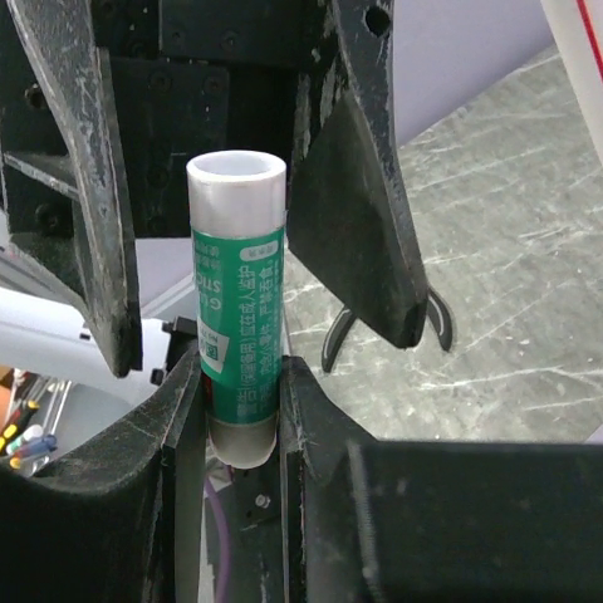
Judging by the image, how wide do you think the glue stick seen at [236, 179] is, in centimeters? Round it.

Just about 2 cm.

